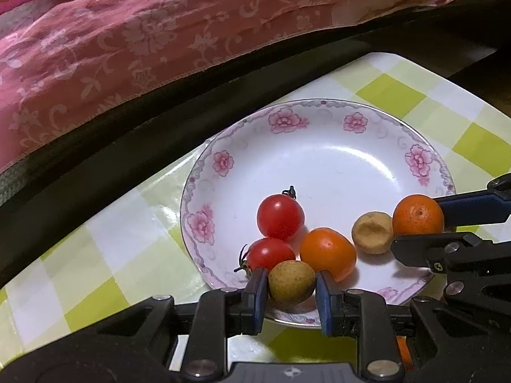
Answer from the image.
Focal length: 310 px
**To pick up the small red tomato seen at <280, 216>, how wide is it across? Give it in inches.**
The small red tomato seen at <280, 216>: about 1.2 inches.

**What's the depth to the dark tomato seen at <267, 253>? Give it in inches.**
Somewhere near 6.8 inches.

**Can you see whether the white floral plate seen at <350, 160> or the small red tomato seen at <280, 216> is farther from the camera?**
The white floral plate is the farther one.

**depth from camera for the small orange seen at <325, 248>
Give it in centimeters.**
17.2 centimeters.

